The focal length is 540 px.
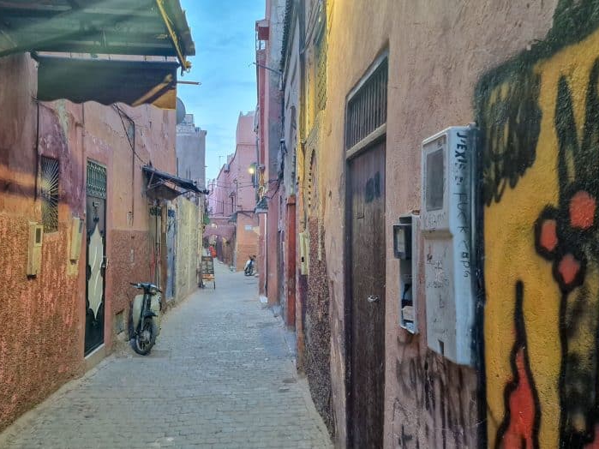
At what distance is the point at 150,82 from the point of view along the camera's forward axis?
18.2ft

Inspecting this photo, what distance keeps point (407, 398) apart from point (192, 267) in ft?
60.8

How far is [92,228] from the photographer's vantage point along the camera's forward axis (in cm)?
756

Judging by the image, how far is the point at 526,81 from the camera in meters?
1.54

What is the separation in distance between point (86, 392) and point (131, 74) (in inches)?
148

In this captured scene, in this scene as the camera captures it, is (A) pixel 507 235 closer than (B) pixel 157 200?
Yes

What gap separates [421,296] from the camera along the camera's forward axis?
7.84 ft

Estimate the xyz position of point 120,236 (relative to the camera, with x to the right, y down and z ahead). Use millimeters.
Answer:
(-3063, 198, 9058)

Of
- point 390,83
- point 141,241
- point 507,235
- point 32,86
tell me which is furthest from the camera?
point 141,241

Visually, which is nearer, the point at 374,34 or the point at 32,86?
the point at 374,34

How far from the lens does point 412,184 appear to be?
2.50 metres

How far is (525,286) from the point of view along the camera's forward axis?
152 cm

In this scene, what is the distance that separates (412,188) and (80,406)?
487 cm

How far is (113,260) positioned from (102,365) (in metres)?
1.71

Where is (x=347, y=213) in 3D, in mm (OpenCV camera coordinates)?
(388, -87, 4382)

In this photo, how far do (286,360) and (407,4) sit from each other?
6623 mm

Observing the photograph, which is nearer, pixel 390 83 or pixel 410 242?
pixel 410 242

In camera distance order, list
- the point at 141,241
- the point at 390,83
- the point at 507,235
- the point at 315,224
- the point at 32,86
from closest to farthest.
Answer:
1. the point at 507,235
2. the point at 390,83
3. the point at 32,86
4. the point at 315,224
5. the point at 141,241

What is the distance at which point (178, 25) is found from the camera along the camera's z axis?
199 inches

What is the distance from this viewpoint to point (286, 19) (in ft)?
32.2

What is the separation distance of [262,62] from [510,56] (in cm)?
1946

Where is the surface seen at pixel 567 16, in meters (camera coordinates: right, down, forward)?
(0.66, -0.51, 1.35)

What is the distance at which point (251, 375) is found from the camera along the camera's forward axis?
7343 millimetres
